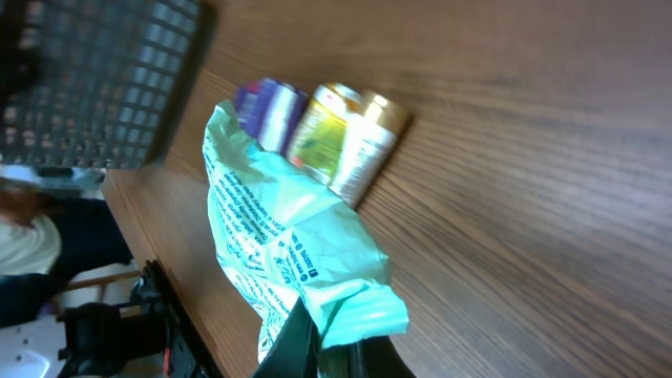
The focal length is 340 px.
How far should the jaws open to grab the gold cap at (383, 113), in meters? About 0.024 meters
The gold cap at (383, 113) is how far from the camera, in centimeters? About 31.5 centimeters
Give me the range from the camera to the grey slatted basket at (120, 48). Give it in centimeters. About 51.6 centimeters
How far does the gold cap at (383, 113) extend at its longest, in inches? About 1.9 inches
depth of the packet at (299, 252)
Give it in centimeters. About 9.5 centimeters
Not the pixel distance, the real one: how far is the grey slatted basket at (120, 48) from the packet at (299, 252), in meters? About 0.574 meters
